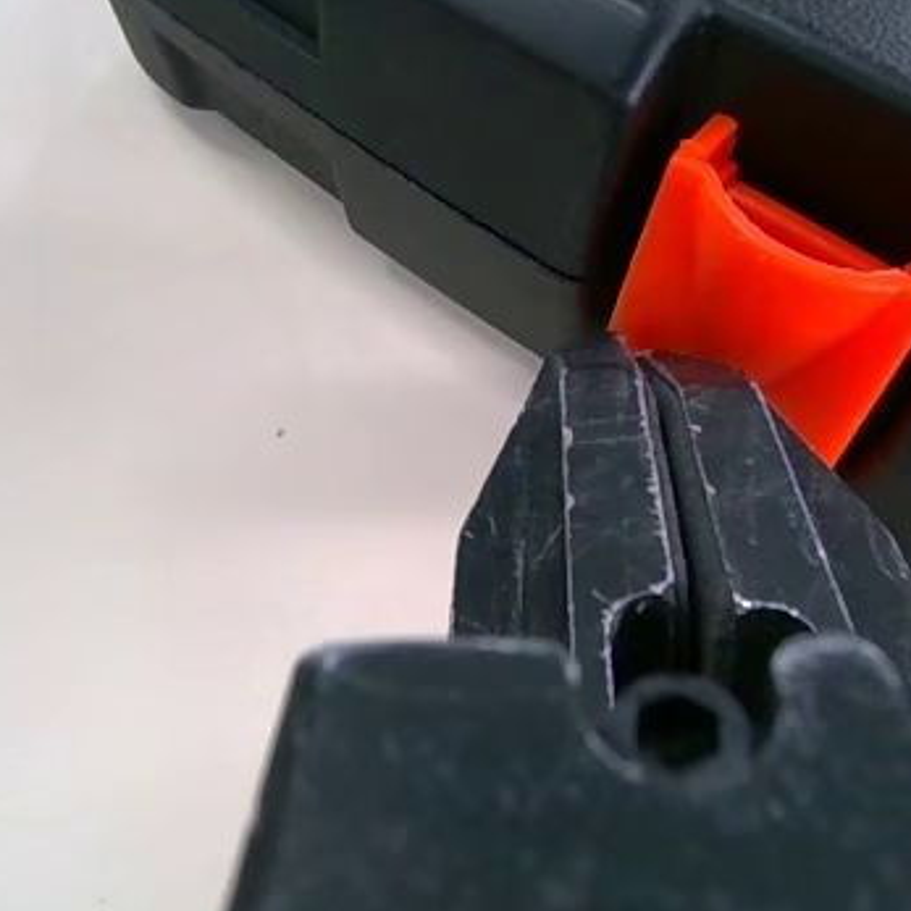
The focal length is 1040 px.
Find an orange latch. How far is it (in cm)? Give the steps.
Pixel: (778, 300)
Edges: (650, 211), (907, 360)
Size in pixels = sqrt((907 - 650)^2 + (360 - 211)^2) = 297 px
Physical size: about 2.6 cm
Distance = focal length * physical size / size in pixels = 1040 * 2.6 / 297 = 9.1 cm
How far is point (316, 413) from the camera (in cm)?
14.1
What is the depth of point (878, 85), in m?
0.089
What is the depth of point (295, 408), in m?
0.141
